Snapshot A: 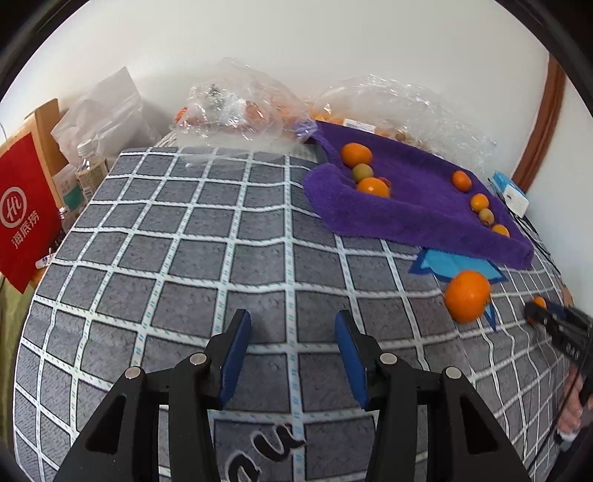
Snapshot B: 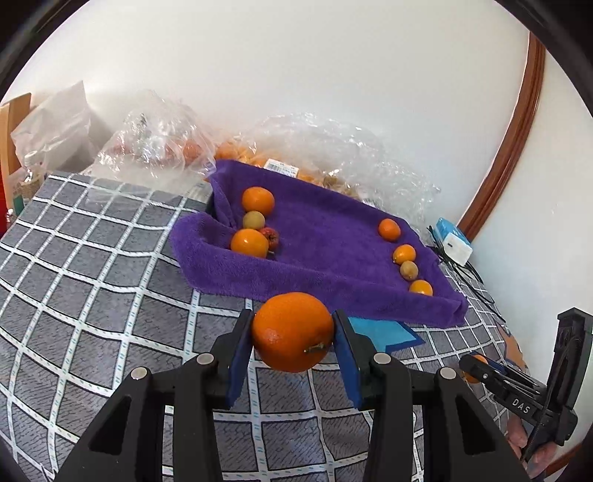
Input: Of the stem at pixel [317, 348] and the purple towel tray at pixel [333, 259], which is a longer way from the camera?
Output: the purple towel tray
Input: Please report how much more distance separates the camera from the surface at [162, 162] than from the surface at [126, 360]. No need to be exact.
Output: roughly 6in
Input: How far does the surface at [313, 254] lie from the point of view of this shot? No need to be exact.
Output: roughly 10in
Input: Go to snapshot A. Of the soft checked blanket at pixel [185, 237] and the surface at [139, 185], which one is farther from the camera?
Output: the surface at [139, 185]
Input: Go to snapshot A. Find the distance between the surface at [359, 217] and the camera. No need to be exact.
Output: roughly 7in
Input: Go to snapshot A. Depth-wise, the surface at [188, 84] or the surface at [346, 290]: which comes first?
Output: the surface at [346, 290]
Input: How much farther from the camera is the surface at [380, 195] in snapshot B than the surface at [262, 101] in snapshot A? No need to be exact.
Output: 6in
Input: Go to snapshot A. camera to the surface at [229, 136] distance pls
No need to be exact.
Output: roughly 10in
